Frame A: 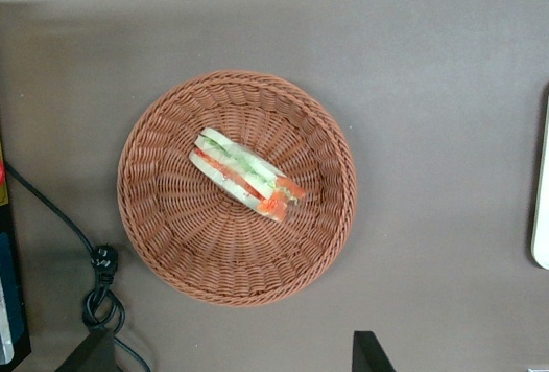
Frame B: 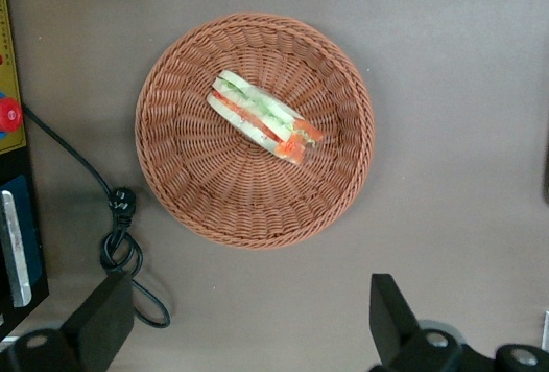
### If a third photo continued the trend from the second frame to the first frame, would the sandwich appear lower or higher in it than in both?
lower

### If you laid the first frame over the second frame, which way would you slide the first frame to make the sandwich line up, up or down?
up

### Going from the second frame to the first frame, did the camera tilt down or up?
up

